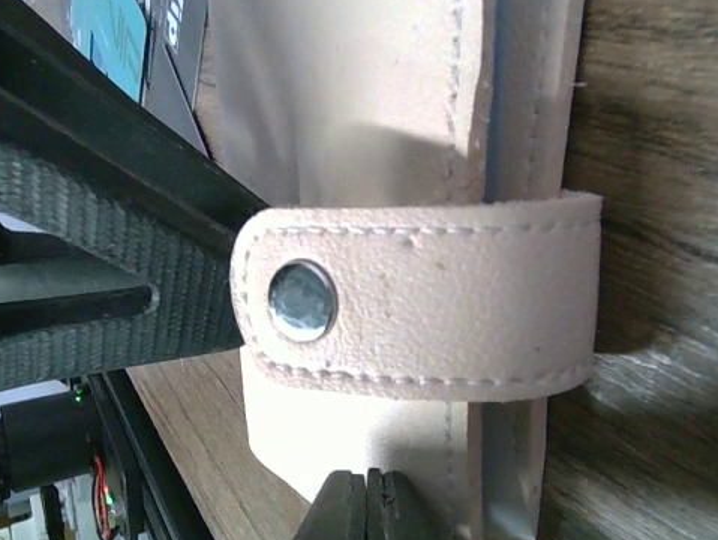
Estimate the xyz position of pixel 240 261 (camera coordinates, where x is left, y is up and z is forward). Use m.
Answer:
(0.014, 0.001, 0.069)

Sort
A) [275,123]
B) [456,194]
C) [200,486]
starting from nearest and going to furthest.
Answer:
[456,194] → [275,123] → [200,486]

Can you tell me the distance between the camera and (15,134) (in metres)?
0.069

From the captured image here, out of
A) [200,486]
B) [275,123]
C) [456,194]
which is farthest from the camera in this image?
[200,486]

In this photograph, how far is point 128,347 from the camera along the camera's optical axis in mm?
84

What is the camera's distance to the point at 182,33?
0.190m

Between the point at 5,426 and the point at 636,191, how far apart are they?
16.87 inches

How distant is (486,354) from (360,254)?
0.055ft

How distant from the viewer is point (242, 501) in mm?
203

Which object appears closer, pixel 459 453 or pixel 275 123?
pixel 459 453

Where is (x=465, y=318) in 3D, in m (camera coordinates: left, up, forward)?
(-0.011, -0.005, 0.060)

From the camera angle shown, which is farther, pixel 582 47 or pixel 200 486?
pixel 200 486

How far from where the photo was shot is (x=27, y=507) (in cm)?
131.2

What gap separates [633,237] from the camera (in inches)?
2.73

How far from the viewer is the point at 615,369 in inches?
2.87

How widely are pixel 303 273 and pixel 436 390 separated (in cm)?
1.9

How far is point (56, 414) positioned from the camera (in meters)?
0.400

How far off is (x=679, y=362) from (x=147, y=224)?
67mm

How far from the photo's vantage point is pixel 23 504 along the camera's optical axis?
130.9 cm

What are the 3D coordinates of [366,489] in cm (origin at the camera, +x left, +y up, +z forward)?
(-0.1, -3.2, 8.4)

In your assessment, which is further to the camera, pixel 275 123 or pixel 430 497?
pixel 275 123

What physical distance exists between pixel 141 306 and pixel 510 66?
59 millimetres
